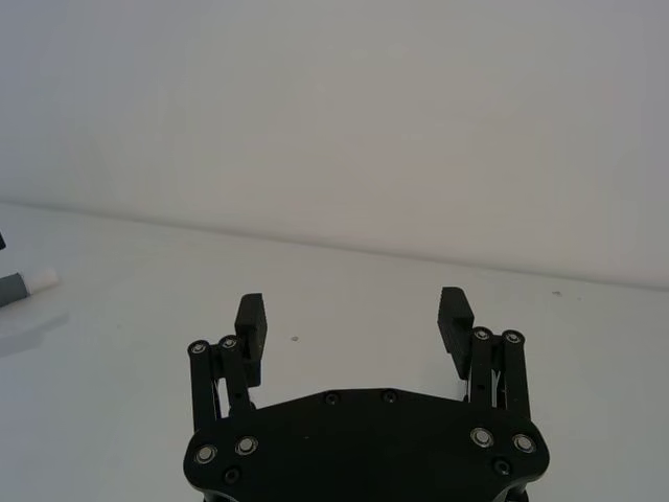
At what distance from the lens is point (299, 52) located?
357 millimetres

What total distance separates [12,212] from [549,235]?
60.0 cm

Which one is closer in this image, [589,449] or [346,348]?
[589,449]

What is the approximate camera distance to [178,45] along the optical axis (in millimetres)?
380

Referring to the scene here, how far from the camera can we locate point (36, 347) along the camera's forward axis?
294 millimetres

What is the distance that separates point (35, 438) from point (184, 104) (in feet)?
1.021

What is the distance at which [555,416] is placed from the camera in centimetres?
25.7

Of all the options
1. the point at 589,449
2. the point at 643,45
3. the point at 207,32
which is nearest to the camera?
the point at 589,449

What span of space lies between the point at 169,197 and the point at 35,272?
15.1 cm

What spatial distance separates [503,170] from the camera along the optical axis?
0.355 m

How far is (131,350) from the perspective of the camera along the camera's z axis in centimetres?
29.7

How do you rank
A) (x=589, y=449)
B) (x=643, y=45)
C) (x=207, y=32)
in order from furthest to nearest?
(x=207, y=32) → (x=643, y=45) → (x=589, y=449)

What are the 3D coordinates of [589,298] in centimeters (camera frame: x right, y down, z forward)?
(22.1, 4.2, 35.7)

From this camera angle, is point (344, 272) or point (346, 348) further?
point (344, 272)

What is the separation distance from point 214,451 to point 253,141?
35.2 cm

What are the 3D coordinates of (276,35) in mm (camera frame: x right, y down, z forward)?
(-52, -188, 355)

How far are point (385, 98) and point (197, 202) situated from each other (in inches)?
9.43

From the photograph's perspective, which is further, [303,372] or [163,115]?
[163,115]

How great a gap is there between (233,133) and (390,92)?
0.162 meters

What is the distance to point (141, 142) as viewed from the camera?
0.443 m

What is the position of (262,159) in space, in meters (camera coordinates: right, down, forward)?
(-0.075, -0.093, 0.417)

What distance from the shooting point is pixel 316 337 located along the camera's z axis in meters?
0.320

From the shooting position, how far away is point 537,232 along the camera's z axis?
372mm
